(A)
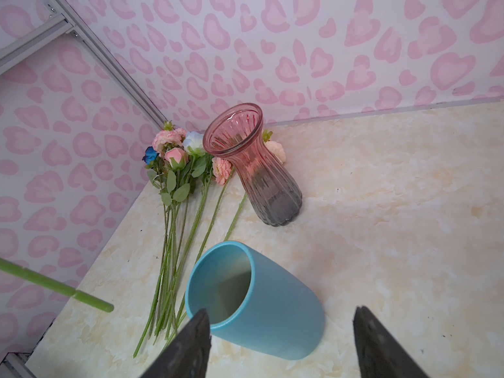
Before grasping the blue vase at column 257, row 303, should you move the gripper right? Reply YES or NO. NO
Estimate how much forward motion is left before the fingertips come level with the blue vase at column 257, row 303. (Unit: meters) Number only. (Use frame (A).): 0.061
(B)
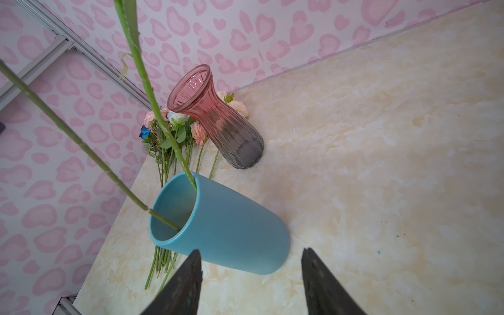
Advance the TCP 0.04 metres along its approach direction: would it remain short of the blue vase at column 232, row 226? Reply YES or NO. YES
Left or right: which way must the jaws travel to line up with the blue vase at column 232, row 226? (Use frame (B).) left
